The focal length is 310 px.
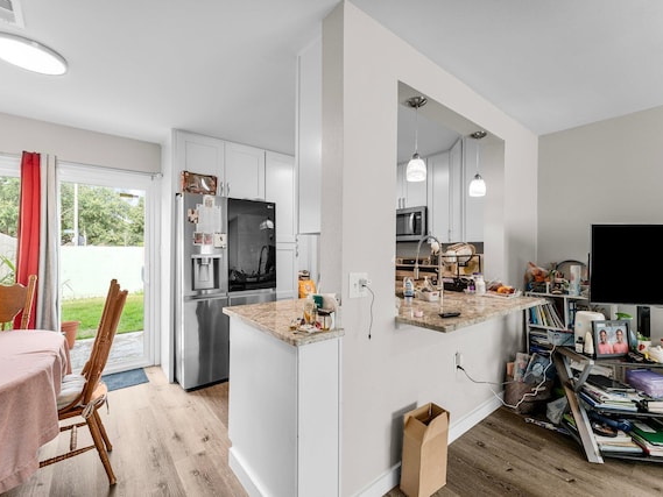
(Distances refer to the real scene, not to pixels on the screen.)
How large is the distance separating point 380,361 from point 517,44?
6.32 feet

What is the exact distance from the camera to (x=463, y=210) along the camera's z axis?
324cm

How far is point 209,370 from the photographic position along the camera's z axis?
3.12 metres

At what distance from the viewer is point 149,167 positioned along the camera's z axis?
349cm

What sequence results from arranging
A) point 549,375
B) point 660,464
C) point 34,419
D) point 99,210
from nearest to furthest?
1. point 34,419
2. point 660,464
3. point 549,375
4. point 99,210

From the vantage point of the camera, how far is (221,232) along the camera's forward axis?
316cm

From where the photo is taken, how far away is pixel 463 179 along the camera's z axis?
3241mm

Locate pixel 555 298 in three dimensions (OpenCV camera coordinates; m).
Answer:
(2.09, 0.47, 2.81)

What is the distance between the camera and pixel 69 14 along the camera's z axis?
1.59 metres

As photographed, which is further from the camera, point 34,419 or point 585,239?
point 585,239

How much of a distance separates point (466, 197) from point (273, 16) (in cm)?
246

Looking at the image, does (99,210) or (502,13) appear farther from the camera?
(99,210)

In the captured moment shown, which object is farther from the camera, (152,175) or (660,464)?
(152,175)

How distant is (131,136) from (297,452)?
136 inches

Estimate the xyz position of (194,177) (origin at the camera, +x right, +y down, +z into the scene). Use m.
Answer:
(-1.35, -0.70, 3.13)

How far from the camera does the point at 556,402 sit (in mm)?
2358

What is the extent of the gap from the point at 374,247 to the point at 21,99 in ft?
9.95

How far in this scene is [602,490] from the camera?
5.49 feet

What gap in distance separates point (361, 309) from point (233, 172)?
249 centimetres

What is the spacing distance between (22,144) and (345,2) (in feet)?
10.3

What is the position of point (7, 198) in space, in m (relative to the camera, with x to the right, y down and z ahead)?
(-2.88, -0.45, 2.89)

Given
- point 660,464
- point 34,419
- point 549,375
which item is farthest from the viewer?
point 549,375

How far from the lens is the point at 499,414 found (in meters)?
2.44
